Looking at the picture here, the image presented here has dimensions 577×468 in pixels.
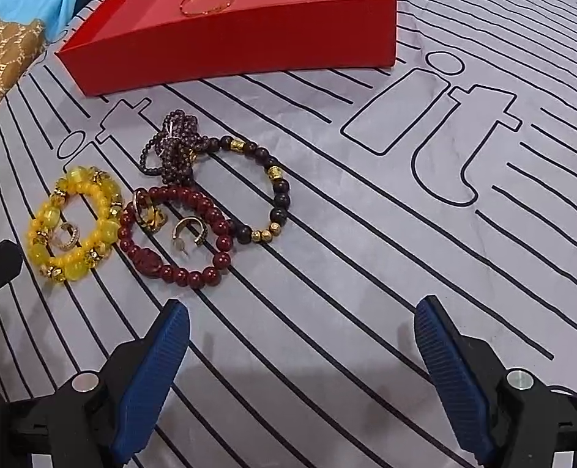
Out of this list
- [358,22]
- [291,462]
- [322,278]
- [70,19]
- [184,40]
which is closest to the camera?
[291,462]

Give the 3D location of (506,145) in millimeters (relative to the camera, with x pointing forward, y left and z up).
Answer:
(173, -115, 45)

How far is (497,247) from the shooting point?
15.0cm

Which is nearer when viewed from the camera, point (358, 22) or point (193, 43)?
point (358, 22)

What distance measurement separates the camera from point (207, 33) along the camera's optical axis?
0.203 m

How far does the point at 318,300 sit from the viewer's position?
156mm

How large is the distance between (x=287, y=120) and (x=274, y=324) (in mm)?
114

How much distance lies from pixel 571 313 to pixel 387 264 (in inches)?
3.45

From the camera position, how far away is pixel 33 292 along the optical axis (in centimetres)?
18.2

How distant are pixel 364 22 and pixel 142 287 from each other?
18.3 centimetres

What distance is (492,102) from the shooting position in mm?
188

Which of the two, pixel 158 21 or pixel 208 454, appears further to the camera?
pixel 158 21

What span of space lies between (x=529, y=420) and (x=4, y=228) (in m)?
0.293

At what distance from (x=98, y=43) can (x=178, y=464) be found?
25.2 centimetres

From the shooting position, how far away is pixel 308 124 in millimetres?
201

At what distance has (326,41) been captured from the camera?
201 millimetres

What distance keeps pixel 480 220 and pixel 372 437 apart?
0.344 ft

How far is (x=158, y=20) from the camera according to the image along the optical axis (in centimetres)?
30.5

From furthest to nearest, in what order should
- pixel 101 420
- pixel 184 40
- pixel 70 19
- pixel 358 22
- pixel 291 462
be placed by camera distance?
pixel 70 19, pixel 184 40, pixel 358 22, pixel 291 462, pixel 101 420

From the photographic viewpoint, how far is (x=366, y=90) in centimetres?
20.7

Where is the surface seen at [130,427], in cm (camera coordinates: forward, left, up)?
(6.9, 3.4, -4.2)

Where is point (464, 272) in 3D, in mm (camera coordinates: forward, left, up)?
(148, -74, -17)

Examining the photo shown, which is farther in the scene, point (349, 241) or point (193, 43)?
point (193, 43)
